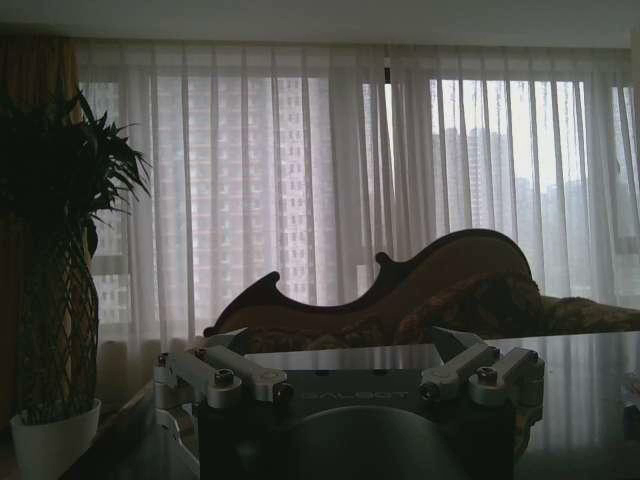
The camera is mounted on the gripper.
How far back from the lens is the spot at pixel (495, 21) (centimetres)? Roughly is fine. Don't use digits. -> Two hundred twenty centimetres.
Let me know the depth of the spot at pixel (429, 166). Report lengths in centimetres. Roughly is fine. Don't use digits. -> Two hundred sixty-six centimetres.
dist the spot at pixel (495, 21) to the spot at pixel (429, 166) (centimetres)? Roughly is fine. Don't use digits. -> Ninety centimetres.
Camera-to-spot at pixel (522, 153) range (centimetres)? Roughly is fine. Don't use digits. -> Two hundred seventy-one centimetres.
